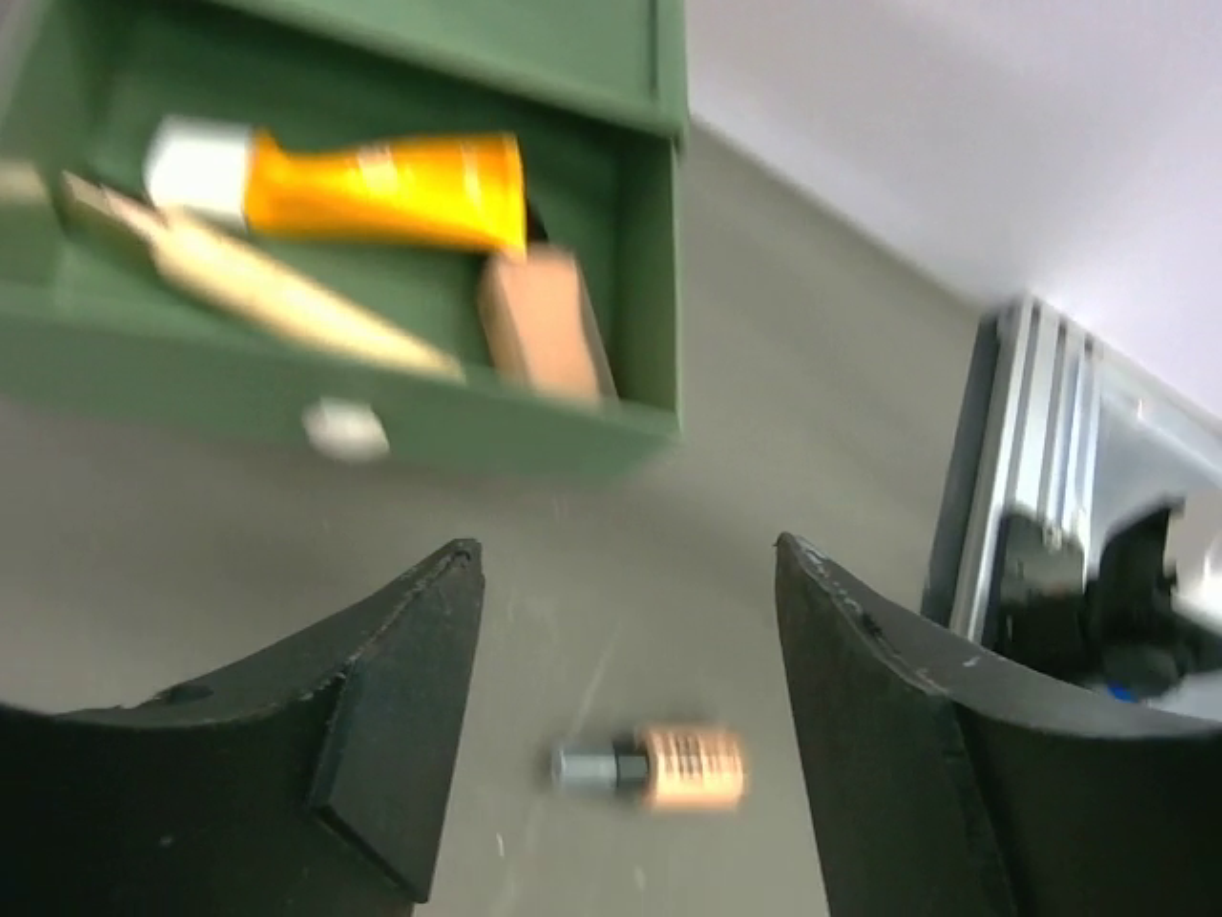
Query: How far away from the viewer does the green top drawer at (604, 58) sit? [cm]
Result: 24.4 cm
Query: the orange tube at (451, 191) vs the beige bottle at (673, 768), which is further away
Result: the beige bottle
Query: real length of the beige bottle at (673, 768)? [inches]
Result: 3.7 in
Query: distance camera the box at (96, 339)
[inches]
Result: 6.8 in
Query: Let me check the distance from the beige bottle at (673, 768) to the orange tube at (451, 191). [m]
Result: 0.269 m
